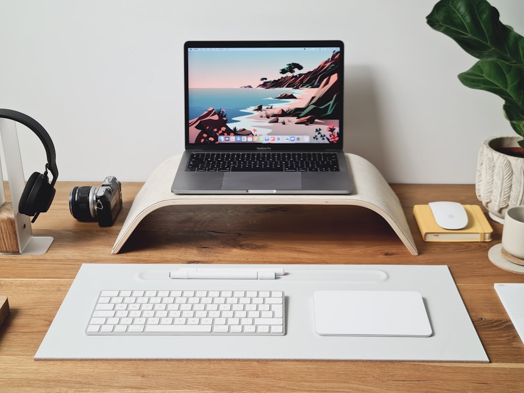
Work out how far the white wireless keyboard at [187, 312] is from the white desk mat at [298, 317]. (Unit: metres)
0.16 m

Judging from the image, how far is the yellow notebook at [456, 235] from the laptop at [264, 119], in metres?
0.39 m

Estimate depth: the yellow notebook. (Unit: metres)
1.36 m

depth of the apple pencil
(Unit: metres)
1.25 m

